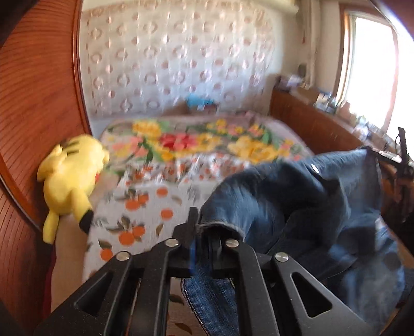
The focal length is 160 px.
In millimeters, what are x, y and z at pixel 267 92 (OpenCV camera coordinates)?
(877, -1104, 1852)

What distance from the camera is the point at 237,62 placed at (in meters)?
1.535

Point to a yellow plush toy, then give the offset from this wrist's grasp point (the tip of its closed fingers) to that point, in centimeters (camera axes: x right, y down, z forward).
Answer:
(72, 175), offset (-42.1, -2.6, 25.4)

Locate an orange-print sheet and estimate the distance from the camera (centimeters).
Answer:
(139, 214), 23.7 centimeters

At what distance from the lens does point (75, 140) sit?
1.707ft

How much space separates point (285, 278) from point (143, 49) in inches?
76.07

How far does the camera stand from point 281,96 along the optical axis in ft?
5.652

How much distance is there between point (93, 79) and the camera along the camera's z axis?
125.7 cm

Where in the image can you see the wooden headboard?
(34,116)

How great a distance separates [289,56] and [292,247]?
97.38 inches

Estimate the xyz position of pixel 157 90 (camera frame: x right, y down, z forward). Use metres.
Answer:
(-0.524, -0.945, 1.585)

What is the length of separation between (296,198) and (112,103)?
6.559 ft

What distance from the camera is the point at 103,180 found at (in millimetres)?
537

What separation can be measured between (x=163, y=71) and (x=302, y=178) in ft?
5.963

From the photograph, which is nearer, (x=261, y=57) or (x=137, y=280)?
(x=137, y=280)

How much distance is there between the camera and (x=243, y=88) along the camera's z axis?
1762 millimetres

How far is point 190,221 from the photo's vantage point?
97 mm

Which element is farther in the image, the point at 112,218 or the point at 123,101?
the point at 123,101

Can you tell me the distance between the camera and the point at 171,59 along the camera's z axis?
54.60 inches

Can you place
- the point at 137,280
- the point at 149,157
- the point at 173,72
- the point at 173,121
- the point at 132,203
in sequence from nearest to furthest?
the point at 137,280 < the point at 132,203 < the point at 149,157 < the point at 173,121 < the point at 173,72
